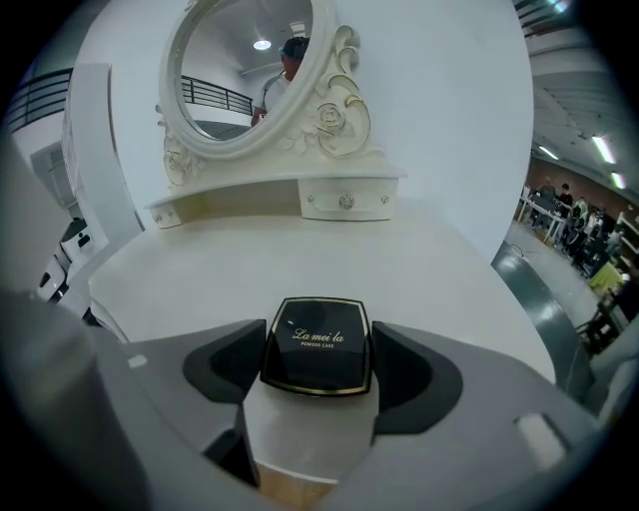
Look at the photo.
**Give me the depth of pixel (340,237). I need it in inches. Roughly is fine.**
9 in

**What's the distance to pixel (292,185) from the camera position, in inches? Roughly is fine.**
14 in

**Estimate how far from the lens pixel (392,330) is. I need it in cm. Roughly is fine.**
8 cm

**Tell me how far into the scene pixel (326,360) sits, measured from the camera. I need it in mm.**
87 mm

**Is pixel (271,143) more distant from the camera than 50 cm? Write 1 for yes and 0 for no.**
0

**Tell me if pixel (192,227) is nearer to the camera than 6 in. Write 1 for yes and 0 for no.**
0

